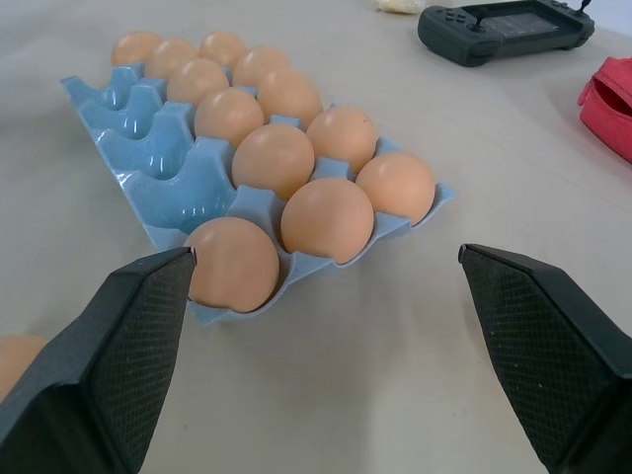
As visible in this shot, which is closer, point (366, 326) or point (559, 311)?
point (559, 311)

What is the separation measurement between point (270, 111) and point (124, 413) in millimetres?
205

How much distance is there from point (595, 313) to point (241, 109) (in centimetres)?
19.5

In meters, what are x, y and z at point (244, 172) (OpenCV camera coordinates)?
(-0.033, -0.031, 0.193)

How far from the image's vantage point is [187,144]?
22.3 centimetres

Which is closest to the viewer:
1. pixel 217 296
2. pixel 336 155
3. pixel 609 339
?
pixel 609 339

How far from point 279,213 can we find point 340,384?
0.080m

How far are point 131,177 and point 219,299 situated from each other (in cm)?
8.9

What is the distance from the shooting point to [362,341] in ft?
0.542

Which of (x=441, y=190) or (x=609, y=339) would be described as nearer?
(x=609, y=339)

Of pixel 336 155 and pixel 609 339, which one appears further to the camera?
pixel 336 155

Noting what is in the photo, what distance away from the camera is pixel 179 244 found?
0.160m

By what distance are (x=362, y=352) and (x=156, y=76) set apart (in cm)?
22.9

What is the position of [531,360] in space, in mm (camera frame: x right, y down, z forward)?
(41, 24, 73)

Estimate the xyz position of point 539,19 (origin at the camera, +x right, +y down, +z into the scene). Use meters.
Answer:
(0.246, -0.234, 0.419)

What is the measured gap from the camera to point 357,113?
0.219m

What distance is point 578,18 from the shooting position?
1.362ft

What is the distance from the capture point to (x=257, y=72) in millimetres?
262

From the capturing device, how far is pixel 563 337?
64 millimetres

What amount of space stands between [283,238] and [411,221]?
60mm

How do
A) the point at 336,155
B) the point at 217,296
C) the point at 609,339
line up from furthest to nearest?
the point at 336,155, the point at 217,296, the point at 609,339

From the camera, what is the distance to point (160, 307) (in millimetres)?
78

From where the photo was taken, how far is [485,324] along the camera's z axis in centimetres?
9.3
